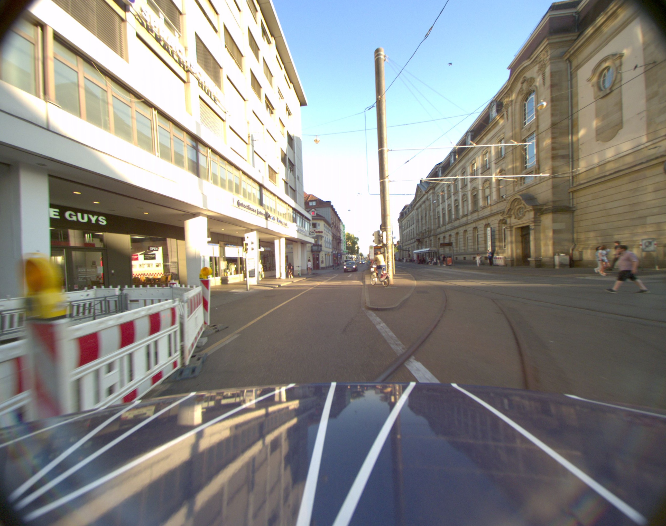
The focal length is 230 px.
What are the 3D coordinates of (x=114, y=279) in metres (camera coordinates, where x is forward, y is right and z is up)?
(10.82, -10.15, -0.63)

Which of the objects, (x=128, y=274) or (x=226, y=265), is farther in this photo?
(x=226, y=265)

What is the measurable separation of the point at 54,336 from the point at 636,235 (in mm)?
27479

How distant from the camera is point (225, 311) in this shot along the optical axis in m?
8.84

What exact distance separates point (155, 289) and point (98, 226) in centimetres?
574

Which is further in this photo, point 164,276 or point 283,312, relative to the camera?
point 164,276

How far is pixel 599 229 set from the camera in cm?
1686

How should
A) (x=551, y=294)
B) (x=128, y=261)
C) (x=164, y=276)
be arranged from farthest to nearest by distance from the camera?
(x=164, y=276) → (x=128, y=261) → (x=551, y=294)

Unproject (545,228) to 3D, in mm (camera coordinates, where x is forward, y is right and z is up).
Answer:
(19833, 17922, 3122)

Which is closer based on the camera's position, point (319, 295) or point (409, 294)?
point (409, 294)

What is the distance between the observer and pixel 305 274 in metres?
31.1

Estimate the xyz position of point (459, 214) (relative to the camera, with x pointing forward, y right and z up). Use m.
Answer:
(39.27, 20.98, 8.60)

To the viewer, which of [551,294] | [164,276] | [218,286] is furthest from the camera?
[218,286]

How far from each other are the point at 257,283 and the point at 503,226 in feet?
93.1

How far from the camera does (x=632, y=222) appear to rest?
14776 mm

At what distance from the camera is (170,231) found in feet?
46.0

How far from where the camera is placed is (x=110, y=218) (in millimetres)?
10706

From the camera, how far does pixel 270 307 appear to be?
9178 millimetres

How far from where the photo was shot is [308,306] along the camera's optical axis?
882 centimetres

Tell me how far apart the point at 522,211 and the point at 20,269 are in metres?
30.9

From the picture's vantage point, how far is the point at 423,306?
25.5 ft

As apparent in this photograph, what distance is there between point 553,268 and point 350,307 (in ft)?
58.4

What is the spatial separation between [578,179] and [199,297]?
26.8m
